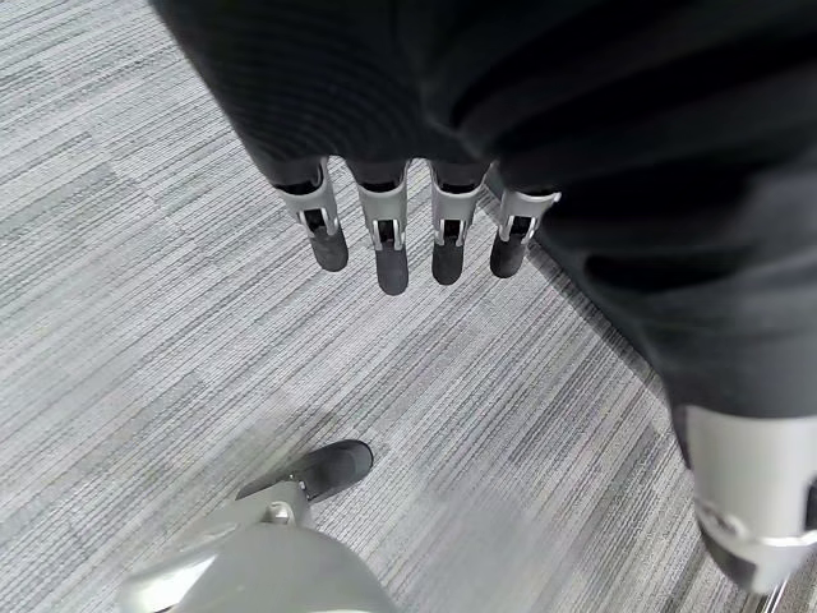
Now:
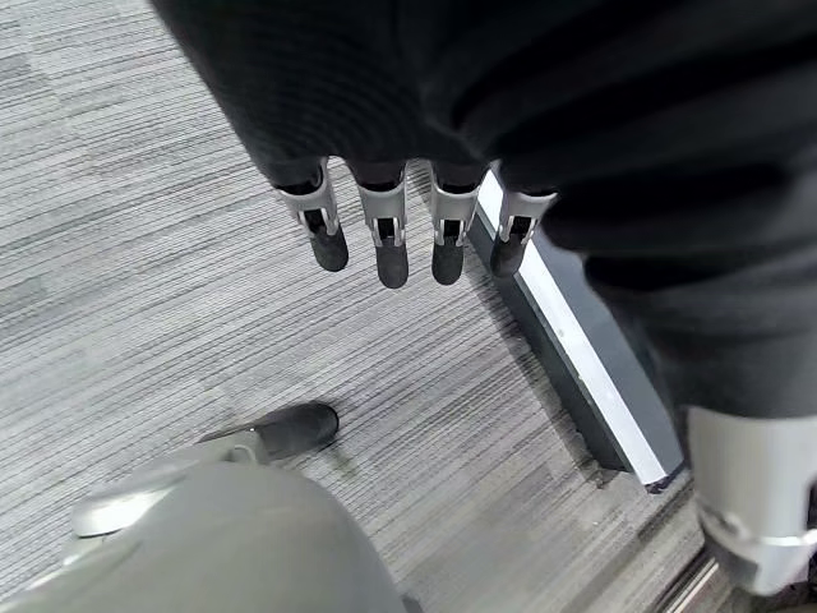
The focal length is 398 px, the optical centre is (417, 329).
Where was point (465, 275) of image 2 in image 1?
[540, 274]
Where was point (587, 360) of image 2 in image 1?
hidden
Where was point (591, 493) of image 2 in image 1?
hidden
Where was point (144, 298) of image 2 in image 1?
[286, 366]
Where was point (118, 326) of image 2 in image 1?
[272, 397]
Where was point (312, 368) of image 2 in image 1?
[440, 391]
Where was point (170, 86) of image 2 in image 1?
[247, 164]
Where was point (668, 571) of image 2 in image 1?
hidden
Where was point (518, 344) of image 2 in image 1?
[601, 324]
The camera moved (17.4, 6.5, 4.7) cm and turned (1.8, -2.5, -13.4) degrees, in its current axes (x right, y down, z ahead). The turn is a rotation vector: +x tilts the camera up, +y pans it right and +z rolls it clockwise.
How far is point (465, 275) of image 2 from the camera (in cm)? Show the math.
Match in image 1: (540, 274)
Lens distortion: small
With the camera's turn undone = (540, 274) rotated by (-1.8, 2.5, 13.4) degrees = (567, 318)
Parallax in x = 567 − 465 = 102 px
Pixels from centre = 567 − 417 = 150 px
Depth = (focal length × move right − pixels from centre × move ahead) ÷ parallax = (398 × 17.4 − 150 × 4.7) ÷ 102 = (6925.2 − 705) ÷ 102 = 6220.2 ÷ 102 = 61.0 cm
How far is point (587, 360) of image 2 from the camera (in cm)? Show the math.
Match in image 1: hidden, so can't triangulate
Depth ≈ 48.2 cm
